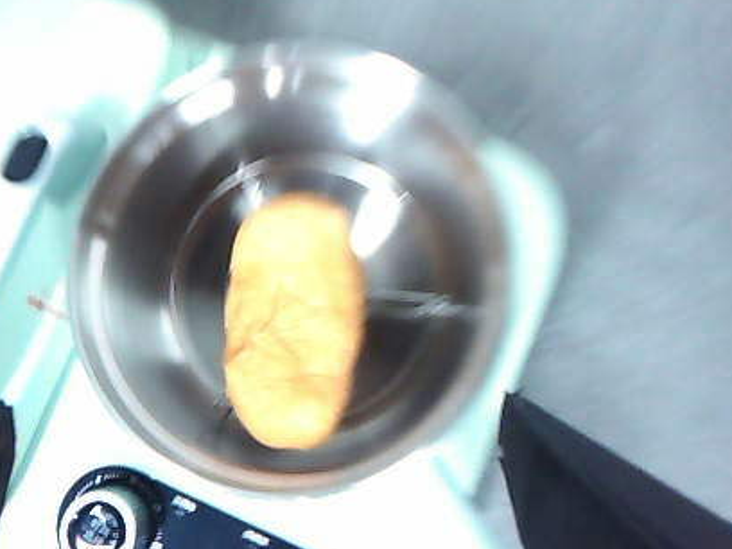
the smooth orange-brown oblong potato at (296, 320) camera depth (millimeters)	277
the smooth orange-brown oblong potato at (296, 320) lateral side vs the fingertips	right
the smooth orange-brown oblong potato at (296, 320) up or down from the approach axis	down
